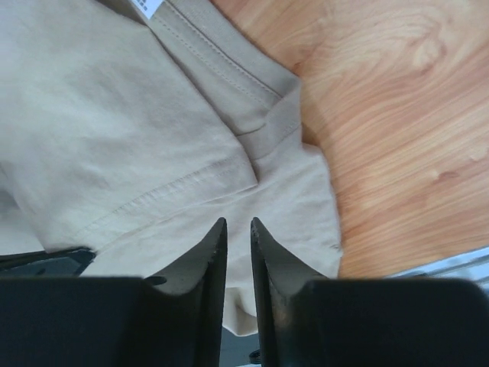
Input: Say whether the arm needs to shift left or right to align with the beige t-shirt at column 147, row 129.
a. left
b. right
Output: a. left
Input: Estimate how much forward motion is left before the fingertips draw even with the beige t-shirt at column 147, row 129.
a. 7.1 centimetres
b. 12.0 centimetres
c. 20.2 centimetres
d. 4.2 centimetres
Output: a. 7.1 centimetres
